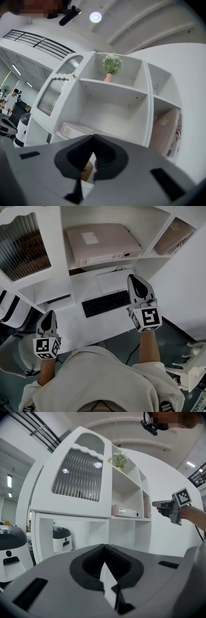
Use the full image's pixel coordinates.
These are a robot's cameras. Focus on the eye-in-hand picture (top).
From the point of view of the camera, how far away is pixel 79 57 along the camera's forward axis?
41.6 cm

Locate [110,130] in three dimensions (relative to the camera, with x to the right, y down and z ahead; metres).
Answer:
(0.060, 0.207, 0.446)

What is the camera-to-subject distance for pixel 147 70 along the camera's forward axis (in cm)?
35.1

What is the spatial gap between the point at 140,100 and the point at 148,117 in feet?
0.43

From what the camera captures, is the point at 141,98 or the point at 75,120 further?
the point at 75,120

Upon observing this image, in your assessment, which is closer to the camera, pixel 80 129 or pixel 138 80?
pixel 80 129

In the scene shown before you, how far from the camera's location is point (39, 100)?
28.2 centimetres

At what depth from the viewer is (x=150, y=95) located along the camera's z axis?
28.1 cm

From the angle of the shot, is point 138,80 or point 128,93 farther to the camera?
point 138,80

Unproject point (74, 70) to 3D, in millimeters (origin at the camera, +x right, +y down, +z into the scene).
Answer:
(-186, -218, 348)

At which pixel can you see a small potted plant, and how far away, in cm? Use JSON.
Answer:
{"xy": [111, 64], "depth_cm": 40.6}

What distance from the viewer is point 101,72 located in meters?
0.60

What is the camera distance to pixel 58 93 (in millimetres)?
296

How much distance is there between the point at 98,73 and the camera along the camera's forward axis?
0.62 meters

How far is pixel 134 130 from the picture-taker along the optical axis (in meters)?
0.34

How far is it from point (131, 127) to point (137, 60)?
50.0 centimetres

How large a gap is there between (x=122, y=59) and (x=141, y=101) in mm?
359

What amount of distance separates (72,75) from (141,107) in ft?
1.42
